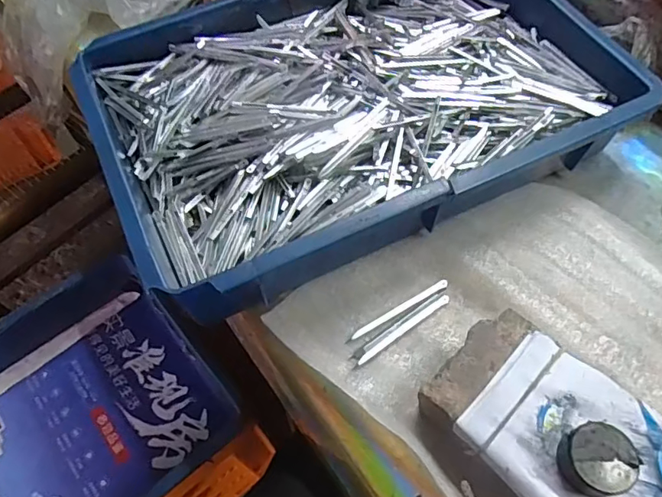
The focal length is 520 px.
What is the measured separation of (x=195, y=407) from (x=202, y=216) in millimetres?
308

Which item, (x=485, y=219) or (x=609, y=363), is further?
(x=485, y=219)

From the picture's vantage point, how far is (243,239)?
0.42 metres

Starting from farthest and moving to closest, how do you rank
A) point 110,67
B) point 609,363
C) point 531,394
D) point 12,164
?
point 12,164, point 110,67, point 609,363, point 531,394

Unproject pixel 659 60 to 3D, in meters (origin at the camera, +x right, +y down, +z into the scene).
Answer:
(0.296, -0.169, 0.468)

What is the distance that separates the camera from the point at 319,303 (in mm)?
405

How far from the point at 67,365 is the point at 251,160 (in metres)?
0.41

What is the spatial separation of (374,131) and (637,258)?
23.0 centimetres

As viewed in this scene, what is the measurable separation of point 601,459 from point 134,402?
1.722ft

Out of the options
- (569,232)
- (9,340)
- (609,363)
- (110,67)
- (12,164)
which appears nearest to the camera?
(609,363)

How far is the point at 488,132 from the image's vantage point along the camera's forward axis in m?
0.44

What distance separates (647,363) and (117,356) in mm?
578

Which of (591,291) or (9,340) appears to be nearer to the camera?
(591,291)

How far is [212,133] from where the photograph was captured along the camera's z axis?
1.435 feet

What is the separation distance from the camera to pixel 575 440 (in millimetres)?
296

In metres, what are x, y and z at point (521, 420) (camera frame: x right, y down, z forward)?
(0.118, 0.106, 0.321)

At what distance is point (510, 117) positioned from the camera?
17.35 inches

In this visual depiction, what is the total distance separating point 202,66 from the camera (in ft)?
1.53

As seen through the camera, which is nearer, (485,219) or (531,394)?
(531,394)

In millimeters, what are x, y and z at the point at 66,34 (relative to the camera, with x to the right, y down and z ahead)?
(-278, -225, 546)

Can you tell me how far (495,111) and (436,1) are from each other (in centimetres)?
15.7

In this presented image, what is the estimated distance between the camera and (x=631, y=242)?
410 mm

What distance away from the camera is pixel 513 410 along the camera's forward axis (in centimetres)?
32.3
